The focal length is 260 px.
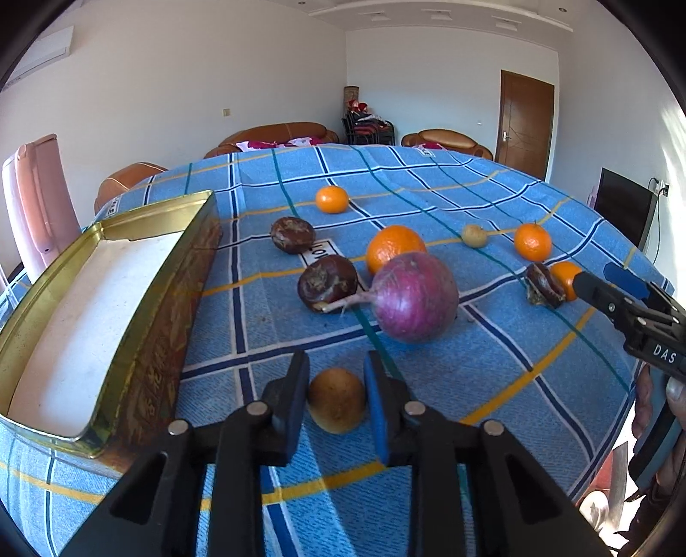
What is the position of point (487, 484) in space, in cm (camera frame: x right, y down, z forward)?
(3.9, 4.9, 4.5)

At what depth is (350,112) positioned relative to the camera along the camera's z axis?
334.1cm

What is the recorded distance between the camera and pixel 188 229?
0.172 metres

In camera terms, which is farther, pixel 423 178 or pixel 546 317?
pixel 423 178

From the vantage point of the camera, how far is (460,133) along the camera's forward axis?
3103mm

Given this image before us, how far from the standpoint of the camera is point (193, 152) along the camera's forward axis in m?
2.074

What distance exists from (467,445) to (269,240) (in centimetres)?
24.1

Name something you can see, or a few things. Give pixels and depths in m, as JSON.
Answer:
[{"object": "small brown fruit", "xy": [337, 401], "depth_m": 0.098}, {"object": "purple onion", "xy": [413, 296], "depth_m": 0.121}, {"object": "gold tin", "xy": [142, 326], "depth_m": 0.098}, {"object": "blue checked tablecloth", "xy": [492, 343], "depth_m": 0.142}]

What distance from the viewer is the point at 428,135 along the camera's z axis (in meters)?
3.105

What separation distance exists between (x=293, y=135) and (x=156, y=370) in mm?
3267

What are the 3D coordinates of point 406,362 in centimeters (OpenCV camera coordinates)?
(3.9, 3.8, 13.7)

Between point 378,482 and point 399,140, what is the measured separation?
447.1 cm

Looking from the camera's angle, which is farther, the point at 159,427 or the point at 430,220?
the point at 430,220

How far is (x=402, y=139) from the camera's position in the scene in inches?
131.68

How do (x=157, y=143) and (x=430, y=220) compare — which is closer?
(x=430, y=220)

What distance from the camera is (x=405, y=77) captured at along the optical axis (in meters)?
2.976

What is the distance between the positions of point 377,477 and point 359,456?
1.3cm

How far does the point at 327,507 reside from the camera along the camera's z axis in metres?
0.077
